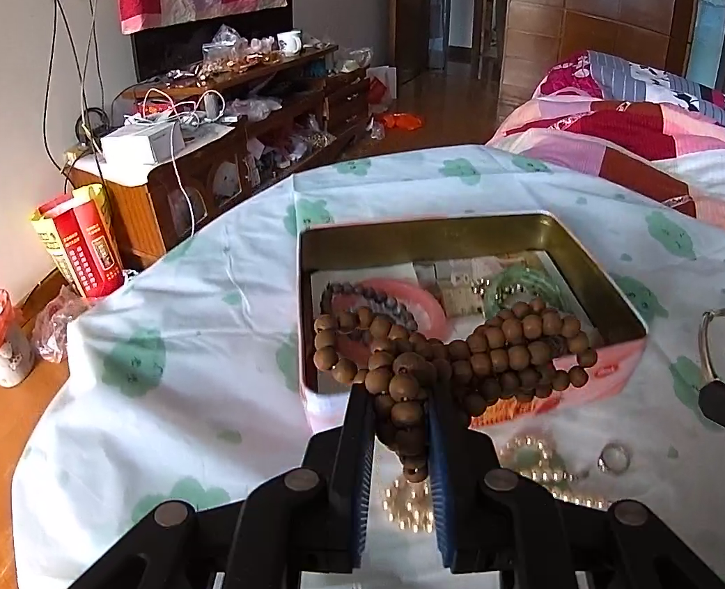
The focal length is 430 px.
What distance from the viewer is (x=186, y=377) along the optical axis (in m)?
0.24

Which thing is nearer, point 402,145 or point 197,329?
point 197,329

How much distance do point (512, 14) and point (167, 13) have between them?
239.6cm

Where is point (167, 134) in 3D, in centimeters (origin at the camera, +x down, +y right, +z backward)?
(-42.0, -52.8, -100.4)

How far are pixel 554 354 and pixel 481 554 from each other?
76 millimetres

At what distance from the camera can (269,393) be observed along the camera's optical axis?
24.0 cm

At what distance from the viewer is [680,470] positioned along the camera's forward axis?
0.589ft

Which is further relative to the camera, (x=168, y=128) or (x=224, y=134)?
(x=224, y=134)

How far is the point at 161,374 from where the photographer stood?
0.789 ft

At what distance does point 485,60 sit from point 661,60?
2.03 meters

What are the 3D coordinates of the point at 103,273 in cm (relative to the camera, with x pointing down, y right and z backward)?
(-6.0, -81.4, -116.6)

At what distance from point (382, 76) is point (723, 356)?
9.355ft

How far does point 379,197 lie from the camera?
16.06 inches

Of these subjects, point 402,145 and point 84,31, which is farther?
point 402,145

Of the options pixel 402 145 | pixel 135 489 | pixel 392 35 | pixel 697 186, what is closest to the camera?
pixel 135 489

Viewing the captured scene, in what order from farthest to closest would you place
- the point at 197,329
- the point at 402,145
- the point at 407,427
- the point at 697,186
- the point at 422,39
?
the point at 422,39 > the point at 402,145 > the point at 697,186 > the point at 197,329 > the point at 407,427

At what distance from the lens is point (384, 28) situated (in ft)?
9.05

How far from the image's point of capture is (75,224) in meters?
1.06

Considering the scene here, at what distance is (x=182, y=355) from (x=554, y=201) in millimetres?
370

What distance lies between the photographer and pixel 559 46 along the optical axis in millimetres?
2396

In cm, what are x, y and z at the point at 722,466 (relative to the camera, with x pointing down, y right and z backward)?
(10.5, 21.1, -17.2)

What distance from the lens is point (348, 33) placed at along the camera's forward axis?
7.697ft

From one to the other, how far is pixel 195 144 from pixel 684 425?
1.24 meters
